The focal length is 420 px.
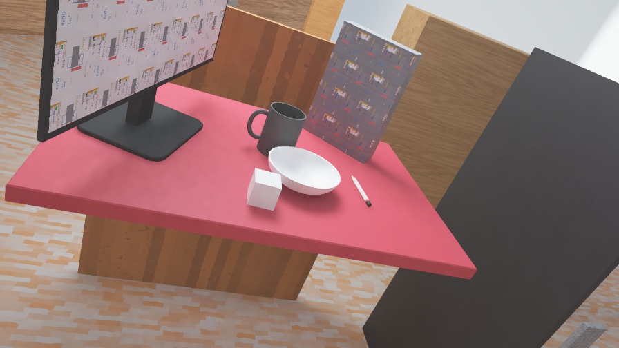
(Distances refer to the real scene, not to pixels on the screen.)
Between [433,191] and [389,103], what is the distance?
50.23 inches

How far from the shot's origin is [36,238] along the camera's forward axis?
1558 mm

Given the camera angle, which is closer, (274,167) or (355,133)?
(274,167)

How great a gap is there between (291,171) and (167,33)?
360 millimetres

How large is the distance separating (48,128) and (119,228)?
0.976 metres

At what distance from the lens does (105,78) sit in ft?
2.016

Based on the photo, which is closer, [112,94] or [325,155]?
[112,94]

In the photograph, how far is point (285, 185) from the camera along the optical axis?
0.813 m

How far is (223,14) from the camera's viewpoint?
1.005m

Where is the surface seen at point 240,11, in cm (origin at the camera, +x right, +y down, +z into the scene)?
(-18.5, -43.9, 112.6)

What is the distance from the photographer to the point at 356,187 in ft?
3.120

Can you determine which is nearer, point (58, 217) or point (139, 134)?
point (139, 134)

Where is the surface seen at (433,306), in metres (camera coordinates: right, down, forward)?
(0.410, 0.439, 1.378)

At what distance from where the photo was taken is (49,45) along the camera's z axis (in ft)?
1.563

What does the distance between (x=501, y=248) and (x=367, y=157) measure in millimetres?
470

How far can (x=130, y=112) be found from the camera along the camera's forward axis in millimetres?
801

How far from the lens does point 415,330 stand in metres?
1.438
